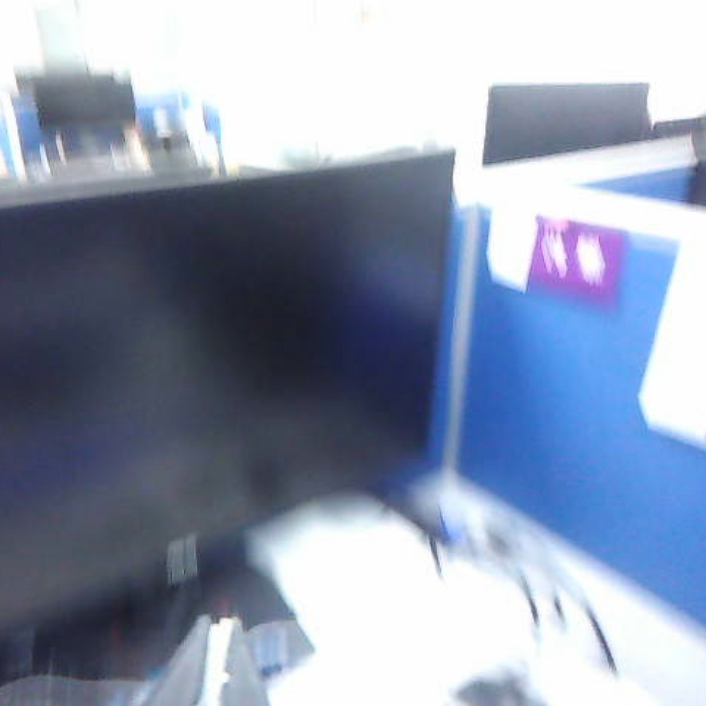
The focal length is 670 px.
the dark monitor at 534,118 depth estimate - 1583 millimetres.
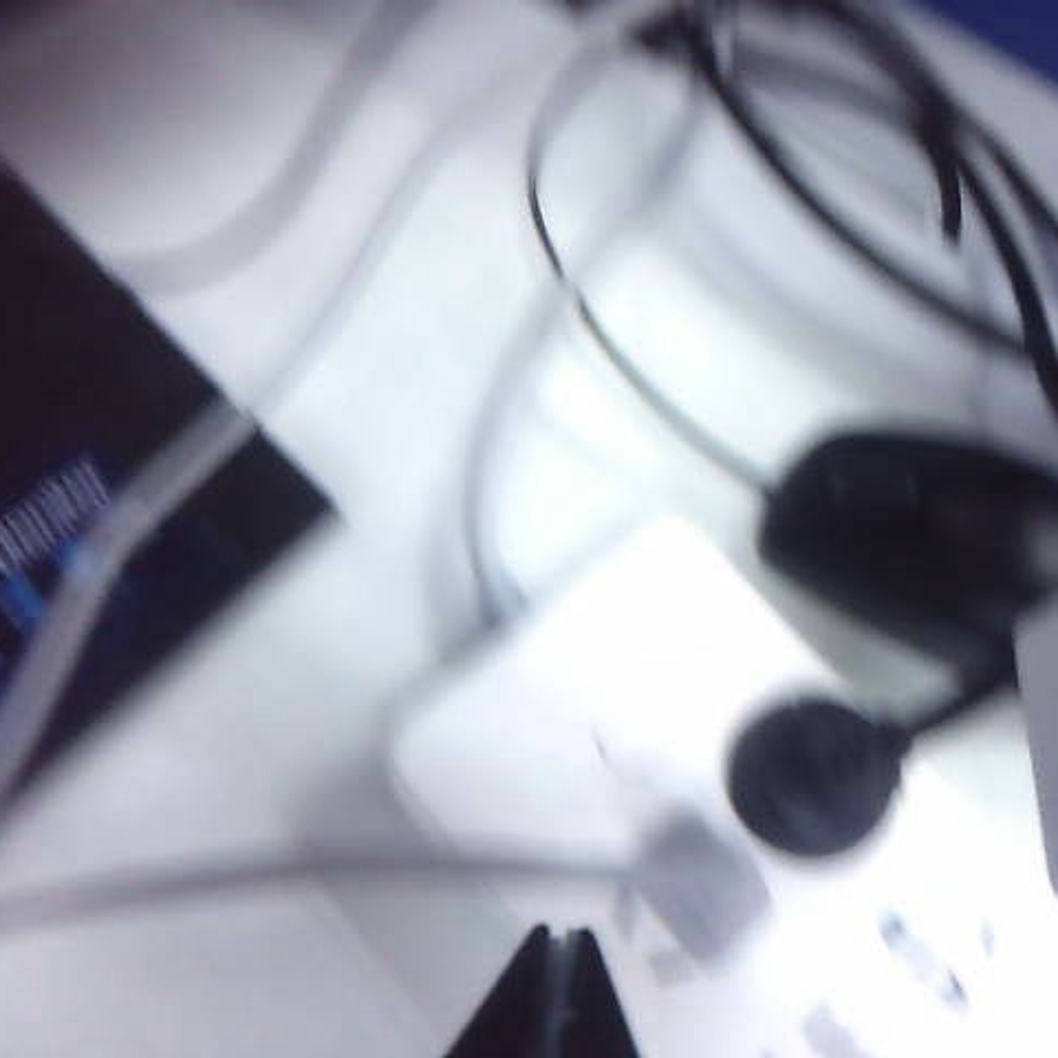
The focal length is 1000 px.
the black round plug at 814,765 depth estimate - 210 millimetres.
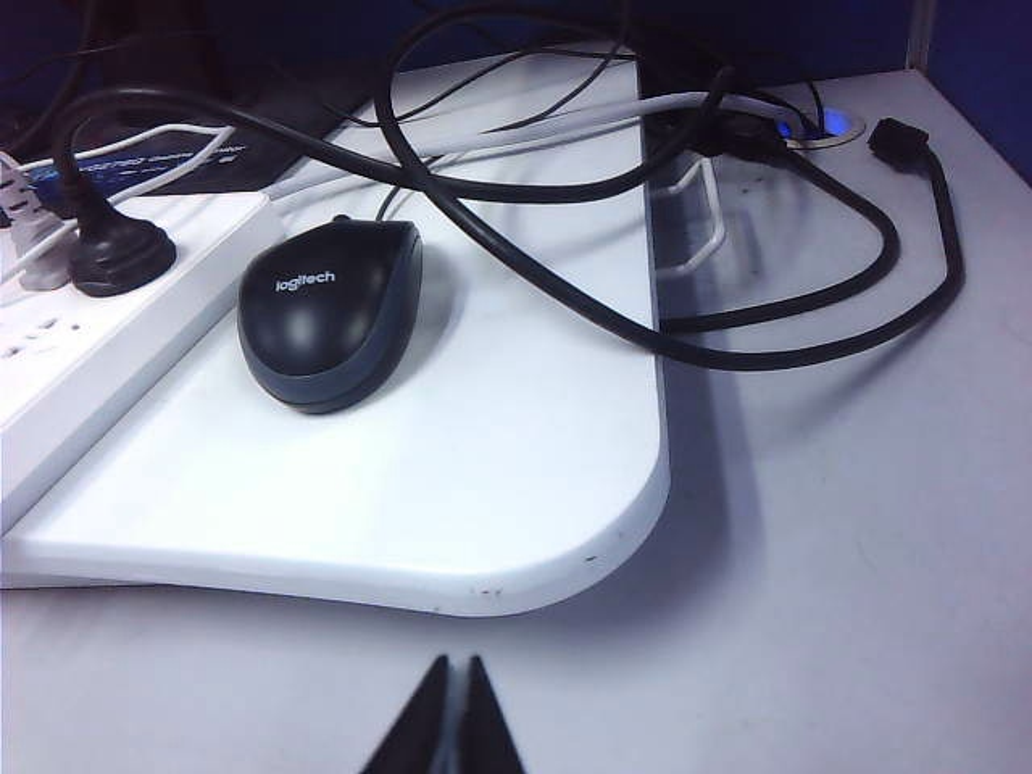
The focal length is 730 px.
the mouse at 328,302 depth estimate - 236 millimetres.
